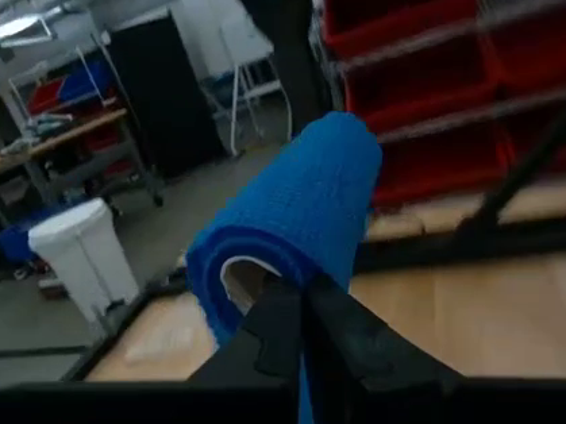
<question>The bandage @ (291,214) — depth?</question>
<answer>10.7 centimetres</answer>
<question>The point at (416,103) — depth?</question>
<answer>172.6 centimetres</answer>
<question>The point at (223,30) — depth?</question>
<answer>464.3 centimetres</answer>
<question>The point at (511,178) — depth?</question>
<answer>51.1 centimetres</answer>
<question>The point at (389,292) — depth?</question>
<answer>56.3 centimetres</answer>
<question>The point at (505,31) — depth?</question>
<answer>169.3 centimetres</answer>
